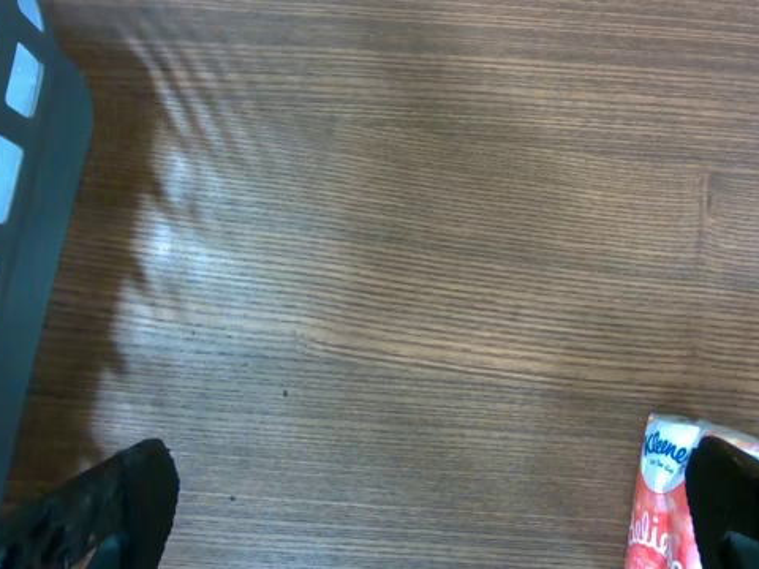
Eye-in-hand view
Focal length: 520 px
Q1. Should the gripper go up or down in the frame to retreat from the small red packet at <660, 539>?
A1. up

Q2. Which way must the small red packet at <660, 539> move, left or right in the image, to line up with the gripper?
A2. left

